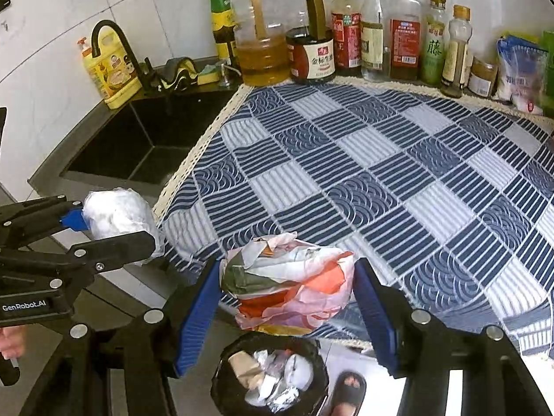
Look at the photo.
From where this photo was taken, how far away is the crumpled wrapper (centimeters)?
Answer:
10.0 cm.
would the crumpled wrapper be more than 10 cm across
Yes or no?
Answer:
No.
